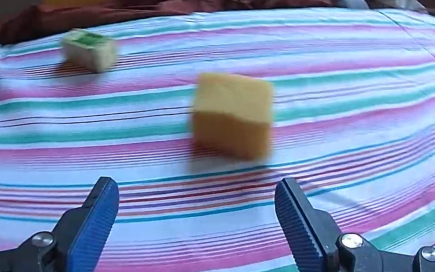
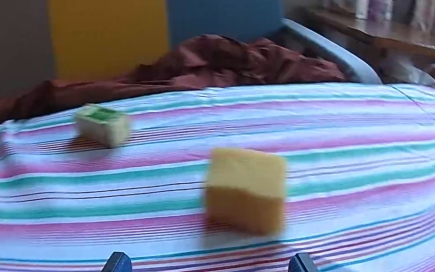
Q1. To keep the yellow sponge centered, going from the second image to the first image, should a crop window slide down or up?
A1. Up.

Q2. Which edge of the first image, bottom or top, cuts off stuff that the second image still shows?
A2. Top.

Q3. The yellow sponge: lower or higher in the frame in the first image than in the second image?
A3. Higher.

